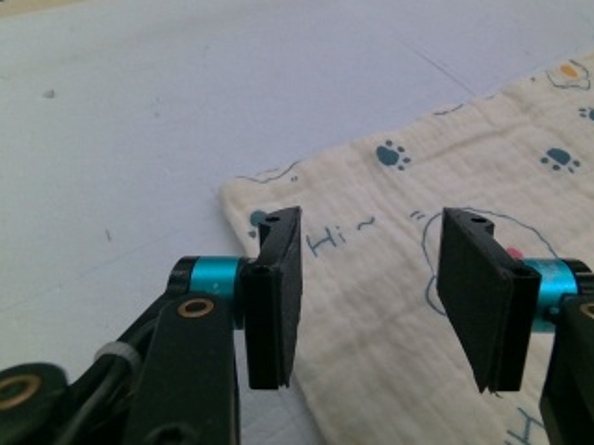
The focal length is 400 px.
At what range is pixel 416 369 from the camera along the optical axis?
12.3cm

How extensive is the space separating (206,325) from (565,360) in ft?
0.19

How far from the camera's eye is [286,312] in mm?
78

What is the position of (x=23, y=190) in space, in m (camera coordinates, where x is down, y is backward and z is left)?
(-0.013, -0.172, 0.110)

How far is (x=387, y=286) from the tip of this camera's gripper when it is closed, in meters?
0.03

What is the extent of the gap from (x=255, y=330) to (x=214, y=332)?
12 millimetres

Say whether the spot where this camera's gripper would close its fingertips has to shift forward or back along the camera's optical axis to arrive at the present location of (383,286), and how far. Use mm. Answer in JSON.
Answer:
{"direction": "forward", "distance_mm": 28}

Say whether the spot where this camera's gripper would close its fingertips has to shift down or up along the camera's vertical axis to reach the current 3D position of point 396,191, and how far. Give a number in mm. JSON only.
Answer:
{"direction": "up", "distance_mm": 20}

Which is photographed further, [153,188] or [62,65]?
[62,65]

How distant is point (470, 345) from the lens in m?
0.08

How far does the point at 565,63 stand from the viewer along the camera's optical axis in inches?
8.83

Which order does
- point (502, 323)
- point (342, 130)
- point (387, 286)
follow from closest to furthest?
point (502, 323) < point (387, 286) < point (342, 130)

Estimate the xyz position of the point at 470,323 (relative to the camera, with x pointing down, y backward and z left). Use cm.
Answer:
(2.2, -8.3, -3.7)

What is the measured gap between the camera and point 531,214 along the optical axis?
0.517ft

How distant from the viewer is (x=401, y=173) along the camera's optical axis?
0.17 m

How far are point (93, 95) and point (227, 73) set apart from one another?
67 mm

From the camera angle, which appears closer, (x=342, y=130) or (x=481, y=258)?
(x=481, y=258)

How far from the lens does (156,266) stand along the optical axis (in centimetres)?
14.8

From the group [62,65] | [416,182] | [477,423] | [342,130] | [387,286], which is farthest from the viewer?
[62,65]

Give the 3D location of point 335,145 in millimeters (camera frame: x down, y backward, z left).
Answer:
(-35, -184, -18)

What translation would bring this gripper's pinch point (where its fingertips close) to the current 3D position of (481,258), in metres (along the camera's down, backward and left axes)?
(0.000, 0.034, -0.018)

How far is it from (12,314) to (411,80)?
7.97 inches

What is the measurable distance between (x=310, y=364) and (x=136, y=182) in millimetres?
105

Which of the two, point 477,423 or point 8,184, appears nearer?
point 477,423

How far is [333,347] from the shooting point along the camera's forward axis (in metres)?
0.13

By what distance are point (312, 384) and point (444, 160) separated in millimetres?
113

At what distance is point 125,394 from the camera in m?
0.06
